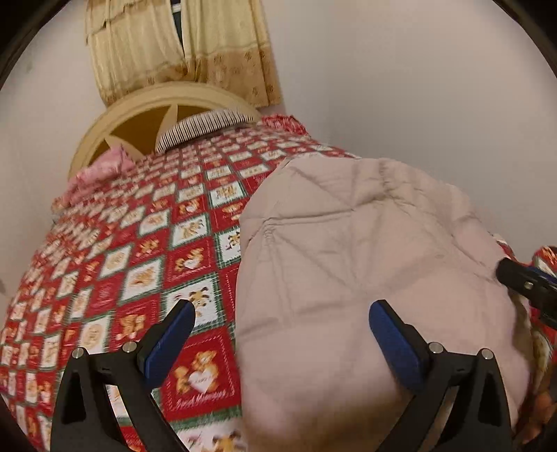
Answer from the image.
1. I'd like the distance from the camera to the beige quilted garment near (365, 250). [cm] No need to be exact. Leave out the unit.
18
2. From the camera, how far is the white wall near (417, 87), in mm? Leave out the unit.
852
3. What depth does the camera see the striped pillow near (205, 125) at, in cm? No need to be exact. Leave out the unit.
111
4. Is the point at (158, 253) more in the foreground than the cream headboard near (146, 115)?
yes
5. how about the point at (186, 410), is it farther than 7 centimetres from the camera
yes
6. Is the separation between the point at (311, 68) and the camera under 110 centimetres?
no
